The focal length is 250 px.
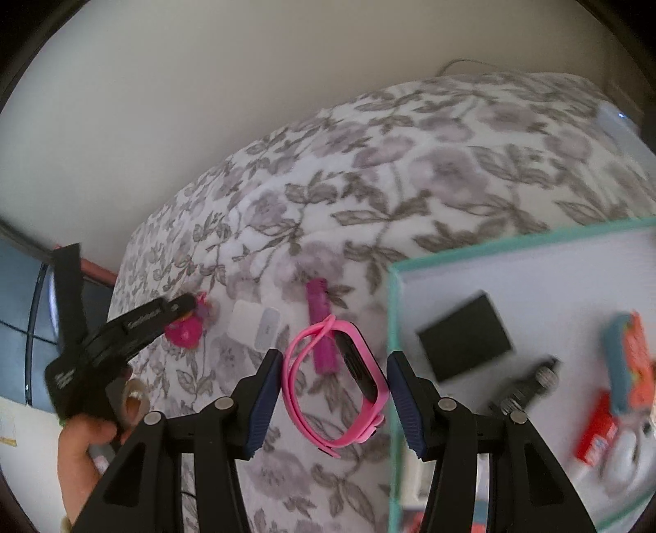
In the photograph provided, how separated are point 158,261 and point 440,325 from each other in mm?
529

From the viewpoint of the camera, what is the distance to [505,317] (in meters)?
0.144

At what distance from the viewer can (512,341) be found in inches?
5.37

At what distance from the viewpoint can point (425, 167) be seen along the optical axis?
0.210 meters

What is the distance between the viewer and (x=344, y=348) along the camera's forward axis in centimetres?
12.3

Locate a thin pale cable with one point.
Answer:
(463, 61)

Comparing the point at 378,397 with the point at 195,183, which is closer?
the point at 378,397

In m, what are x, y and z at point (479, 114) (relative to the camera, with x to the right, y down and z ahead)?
(0.166, -0.198, 0.198)

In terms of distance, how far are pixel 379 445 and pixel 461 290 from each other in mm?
128

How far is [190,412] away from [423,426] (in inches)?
12.15

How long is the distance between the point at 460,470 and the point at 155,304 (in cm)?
19.8

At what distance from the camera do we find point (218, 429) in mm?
60

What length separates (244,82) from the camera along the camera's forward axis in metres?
0.299

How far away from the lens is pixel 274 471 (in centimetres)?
18.6

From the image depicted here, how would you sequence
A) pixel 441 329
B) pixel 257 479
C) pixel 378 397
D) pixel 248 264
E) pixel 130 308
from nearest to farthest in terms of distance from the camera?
1. pixel 378 397
2. pixel 441 329
3. pixel 257 479
4. pixel 248 264
5. pixel 130 308

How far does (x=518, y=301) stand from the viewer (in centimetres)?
14.2

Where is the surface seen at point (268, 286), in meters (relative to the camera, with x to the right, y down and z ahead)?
(-0.067, -0.003, 0.255)

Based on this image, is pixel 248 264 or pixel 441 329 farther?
pixel 248 264
